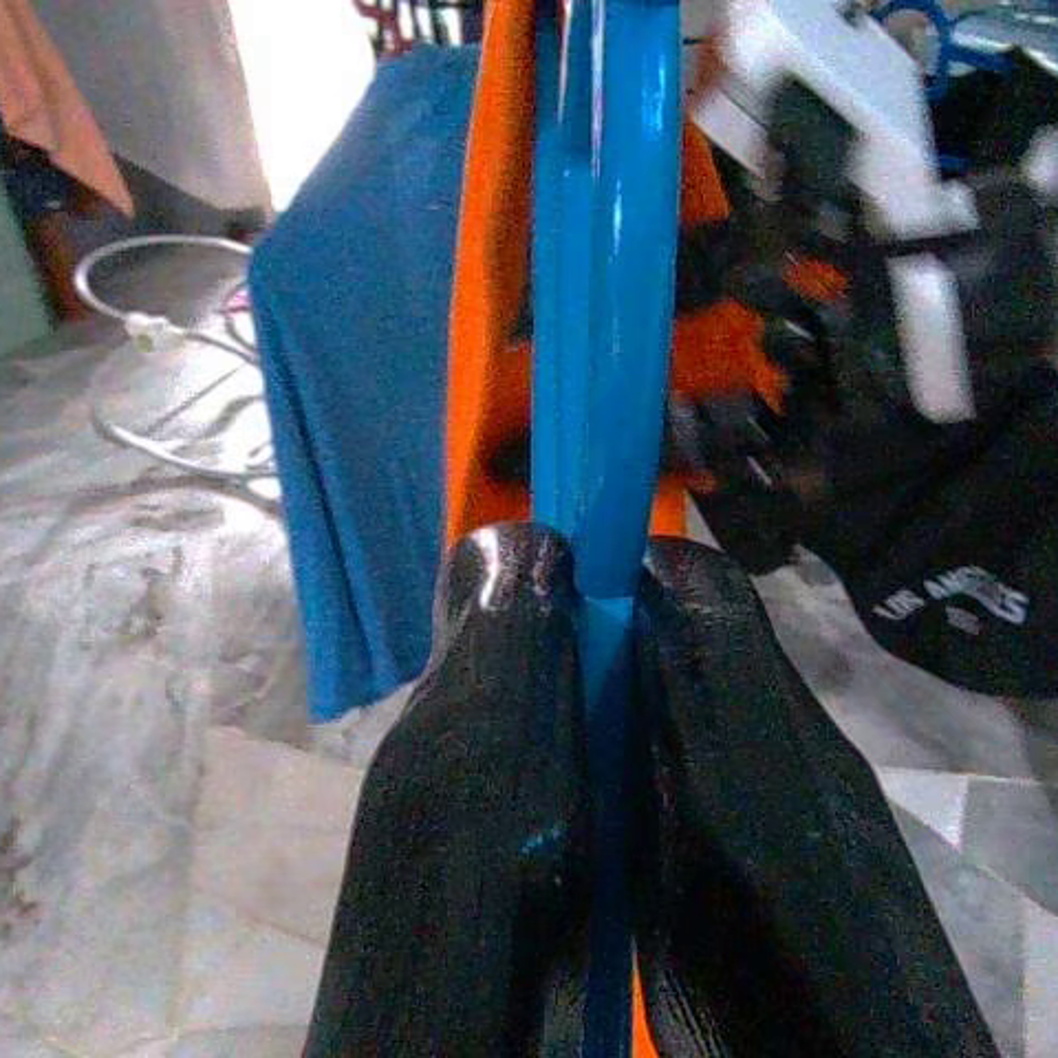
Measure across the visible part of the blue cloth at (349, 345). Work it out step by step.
Actual span ≈ 53.8 cm
Opposite edges: (321, 720), (369, 89)
Apparent span = sqrt((369 - 321)^2 + (720 - 89)^2) = 633 px
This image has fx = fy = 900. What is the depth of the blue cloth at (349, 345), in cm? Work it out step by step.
Distance = focal length * actual span / apparent span = 900 * 53.8 / 633 = 76.5 cm
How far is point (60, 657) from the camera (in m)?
1.274
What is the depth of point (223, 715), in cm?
116.0
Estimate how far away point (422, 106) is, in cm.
68.4
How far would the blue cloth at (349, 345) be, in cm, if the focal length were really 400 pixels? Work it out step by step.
Distance = focal length * actual span / apparent span = 400 * 53.8 / 633 = 34.0 cm
